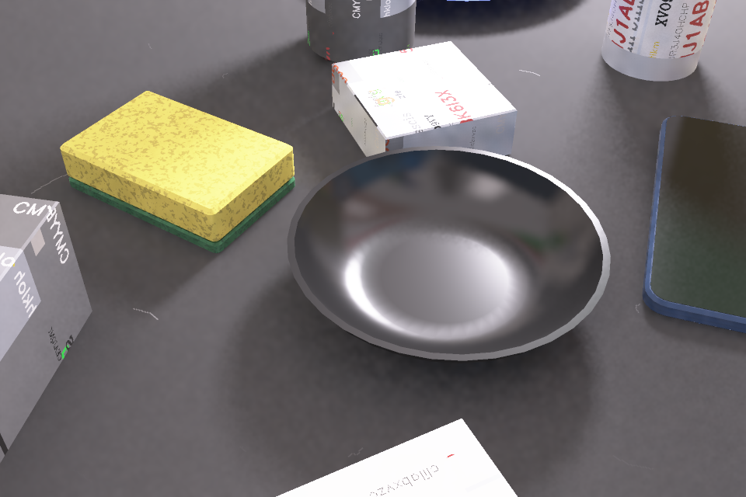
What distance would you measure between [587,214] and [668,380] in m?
0.08

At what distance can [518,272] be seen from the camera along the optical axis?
0.37 meters

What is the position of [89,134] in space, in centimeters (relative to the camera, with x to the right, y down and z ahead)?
(-13.7, -5.5, 41.1)

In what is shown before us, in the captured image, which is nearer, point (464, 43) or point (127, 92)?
point (127, 92)

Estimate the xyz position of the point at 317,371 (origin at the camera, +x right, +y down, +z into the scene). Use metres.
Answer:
(-0.022, 0.048, 0.335)

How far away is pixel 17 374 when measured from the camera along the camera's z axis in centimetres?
30.5

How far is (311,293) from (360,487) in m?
0.14

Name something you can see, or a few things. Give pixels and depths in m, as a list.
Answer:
- sponge (180, 169): 0.391 m

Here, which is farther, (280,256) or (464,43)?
(464,43)

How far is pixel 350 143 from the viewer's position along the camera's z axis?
0.45 m

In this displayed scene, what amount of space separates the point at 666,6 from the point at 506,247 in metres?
0.19

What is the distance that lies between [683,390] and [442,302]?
0.330ft

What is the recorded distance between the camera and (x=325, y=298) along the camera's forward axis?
0.34m

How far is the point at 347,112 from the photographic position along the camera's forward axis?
1.486ft

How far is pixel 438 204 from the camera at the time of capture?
401 mm

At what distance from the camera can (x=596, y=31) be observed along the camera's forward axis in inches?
21.56

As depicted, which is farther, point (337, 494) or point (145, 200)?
point (145, 200)

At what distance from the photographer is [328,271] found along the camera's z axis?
0.36m
